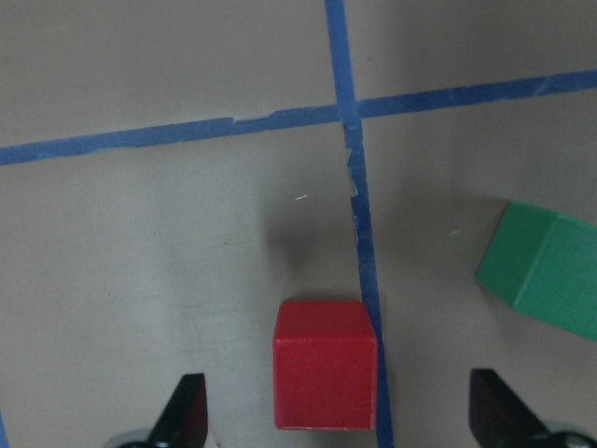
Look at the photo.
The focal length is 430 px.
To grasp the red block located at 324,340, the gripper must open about 4.8 centimetres.
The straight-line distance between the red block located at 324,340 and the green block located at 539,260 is 10.4 centimetres.
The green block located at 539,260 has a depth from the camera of 19.4 centimetres.
